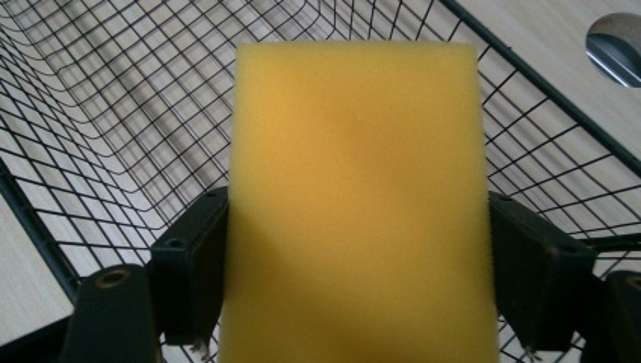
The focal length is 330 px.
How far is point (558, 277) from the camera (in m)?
0.060
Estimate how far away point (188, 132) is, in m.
0.182
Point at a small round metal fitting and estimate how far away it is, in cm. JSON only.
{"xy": [616, 50], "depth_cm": 21.6}
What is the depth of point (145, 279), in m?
0.060
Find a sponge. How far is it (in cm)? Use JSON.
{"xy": [359, 204], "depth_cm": 7.8}
